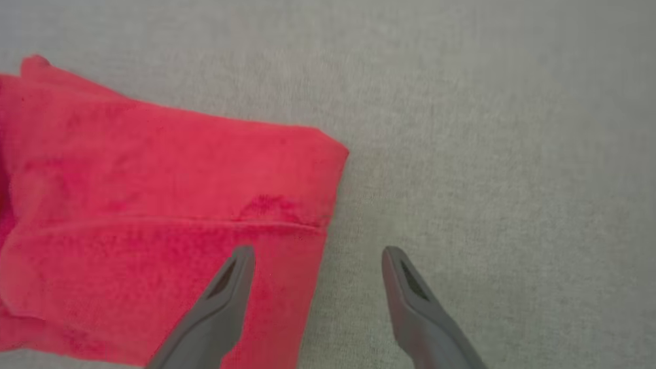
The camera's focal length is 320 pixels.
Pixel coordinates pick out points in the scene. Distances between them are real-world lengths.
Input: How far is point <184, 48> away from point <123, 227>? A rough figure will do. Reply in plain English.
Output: Between point <184, 48> and point <123, 227>, the distance is 14 centimetres.
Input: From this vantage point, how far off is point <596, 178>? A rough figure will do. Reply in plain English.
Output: In camera coordinates, point <596, 178> has a depth of 20 centimetres.
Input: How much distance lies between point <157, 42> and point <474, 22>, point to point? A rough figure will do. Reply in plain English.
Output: The direct distance between point <157, 42> and point <474, 22> works out to 23 centimetres.
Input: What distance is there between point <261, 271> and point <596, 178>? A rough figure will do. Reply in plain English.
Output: The distance separating point <261, 271> and point <596, 178> is roughly 21 centimetres.
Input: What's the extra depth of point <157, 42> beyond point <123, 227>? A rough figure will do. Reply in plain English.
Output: With point <123, 227> set to zero depth, point <157, 42> sits at 8 centimetres.
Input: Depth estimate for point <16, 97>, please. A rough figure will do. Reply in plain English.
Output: In this image, the depth of point <16, 97> is roughly 16 centimetres.
